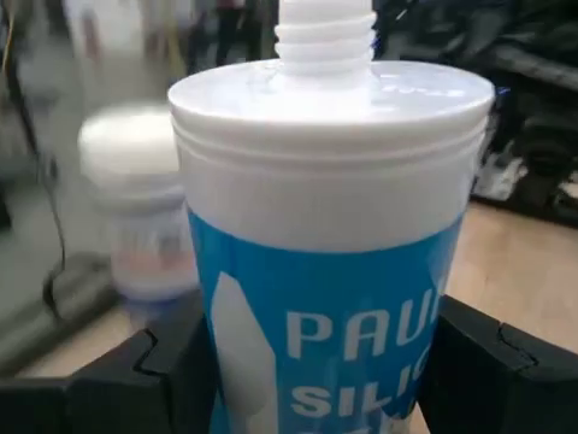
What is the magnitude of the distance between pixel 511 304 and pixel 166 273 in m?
0.384

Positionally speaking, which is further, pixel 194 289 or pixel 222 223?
pixel 194 289

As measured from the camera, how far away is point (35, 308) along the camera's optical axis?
152.9 centimetres

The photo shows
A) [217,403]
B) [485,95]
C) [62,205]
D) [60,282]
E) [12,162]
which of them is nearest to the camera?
[485,95]

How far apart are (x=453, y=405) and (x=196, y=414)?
0.161ft

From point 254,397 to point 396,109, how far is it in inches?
2.26

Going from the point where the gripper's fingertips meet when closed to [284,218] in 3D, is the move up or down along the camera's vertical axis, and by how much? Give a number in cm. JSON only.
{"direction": "up", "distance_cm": 2.0}

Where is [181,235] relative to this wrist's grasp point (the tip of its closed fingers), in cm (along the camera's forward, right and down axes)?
(21.6, -9.6, -0.4)

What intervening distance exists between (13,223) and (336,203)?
8.390 feet

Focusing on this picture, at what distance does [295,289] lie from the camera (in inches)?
2.38

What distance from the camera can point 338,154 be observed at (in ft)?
0.166

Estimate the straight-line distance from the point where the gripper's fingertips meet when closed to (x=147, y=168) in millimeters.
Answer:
219

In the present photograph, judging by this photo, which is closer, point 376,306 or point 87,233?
point 376,306

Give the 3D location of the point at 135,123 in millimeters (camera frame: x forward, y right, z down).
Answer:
(315, -127, -77)

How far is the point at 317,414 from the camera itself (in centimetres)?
7.1

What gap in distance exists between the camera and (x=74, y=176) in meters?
2.602

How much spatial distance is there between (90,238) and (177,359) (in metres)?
2.162

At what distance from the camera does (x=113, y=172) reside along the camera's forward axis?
290 mm

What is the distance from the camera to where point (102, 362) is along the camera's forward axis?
61mm

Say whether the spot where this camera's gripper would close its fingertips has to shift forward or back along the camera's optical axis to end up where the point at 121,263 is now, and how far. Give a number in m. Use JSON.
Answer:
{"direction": "forward", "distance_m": 0.227}

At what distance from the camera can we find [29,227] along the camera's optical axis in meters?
2.053

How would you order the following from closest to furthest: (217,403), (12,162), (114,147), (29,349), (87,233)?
(217,403) → (114,147) → (29,349) → (87,233) → (12,162)

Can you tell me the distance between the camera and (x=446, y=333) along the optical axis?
0.076 m

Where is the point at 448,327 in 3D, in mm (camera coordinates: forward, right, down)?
(76, 31, 21)

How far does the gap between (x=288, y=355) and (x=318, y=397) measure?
1.1 cm

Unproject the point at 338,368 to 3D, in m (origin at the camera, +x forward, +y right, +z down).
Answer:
(0.067, 0.008, 0.026)

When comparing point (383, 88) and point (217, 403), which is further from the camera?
point (217, 403)
